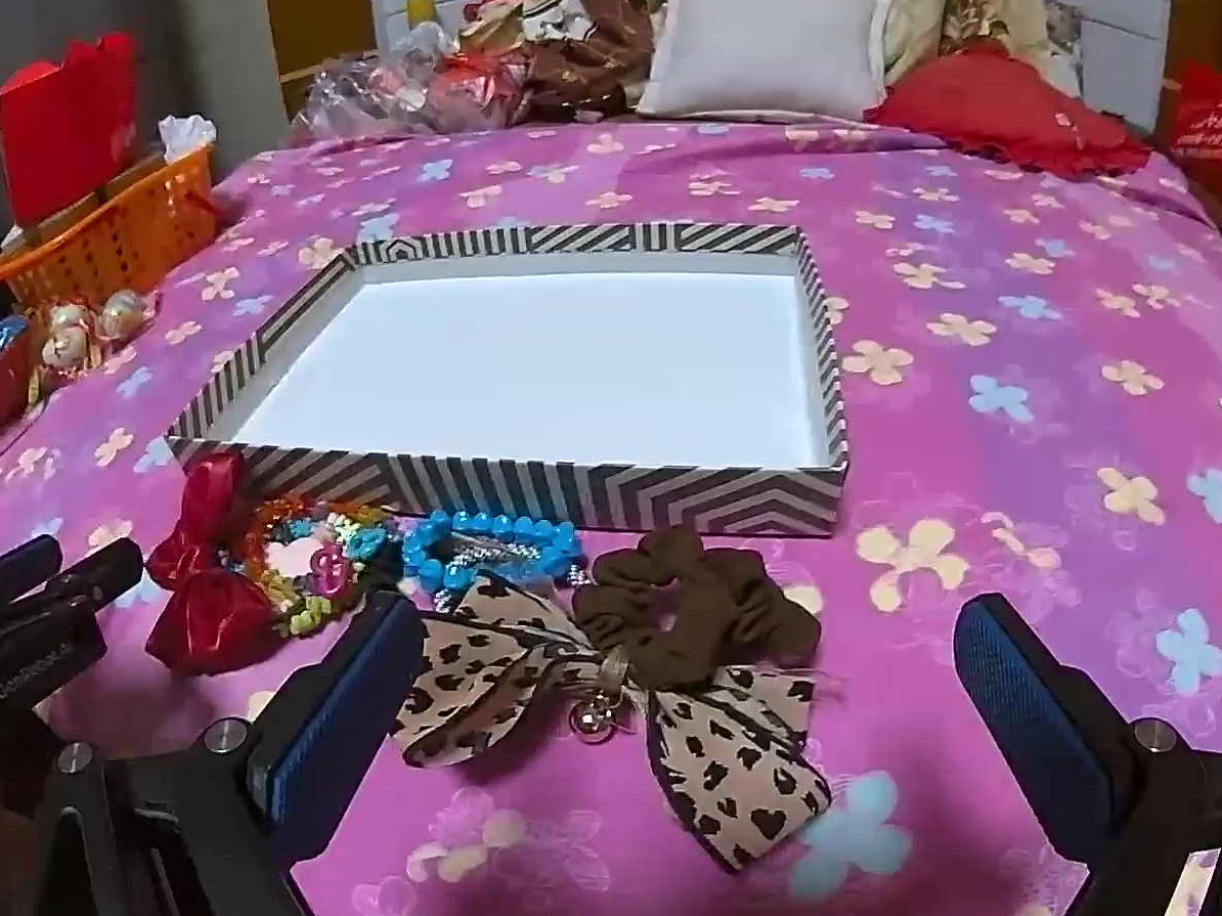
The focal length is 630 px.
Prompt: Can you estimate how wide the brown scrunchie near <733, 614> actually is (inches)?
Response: 2.4in

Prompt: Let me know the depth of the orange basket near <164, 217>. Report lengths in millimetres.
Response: 514mm

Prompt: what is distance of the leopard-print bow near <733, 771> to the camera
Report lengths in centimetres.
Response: 14.8cm

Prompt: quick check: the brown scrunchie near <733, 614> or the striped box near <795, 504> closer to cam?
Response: the brown scrunchie

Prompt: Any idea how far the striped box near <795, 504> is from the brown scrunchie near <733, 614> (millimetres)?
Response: 70mm

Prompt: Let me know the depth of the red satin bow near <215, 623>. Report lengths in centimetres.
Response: 18.8cm

